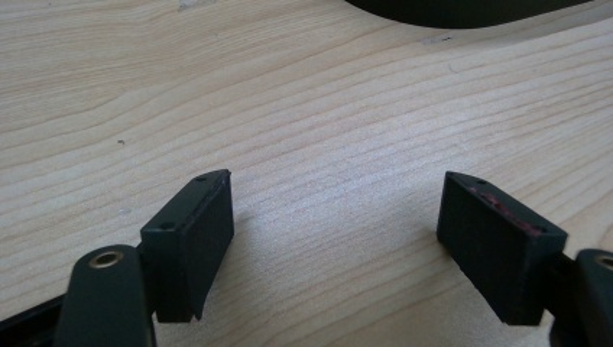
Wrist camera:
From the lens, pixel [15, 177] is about 11.8 cm away.
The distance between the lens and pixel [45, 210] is 11.2 cm.
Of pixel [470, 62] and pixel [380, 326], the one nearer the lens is pixel [380, 326].
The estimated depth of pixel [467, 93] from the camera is 14.0 cm.
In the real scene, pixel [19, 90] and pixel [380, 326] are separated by 17.7 cm, point to point.
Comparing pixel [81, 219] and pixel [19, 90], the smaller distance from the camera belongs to pixel [81, 219].
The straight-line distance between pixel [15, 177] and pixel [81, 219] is 3.4 cm.
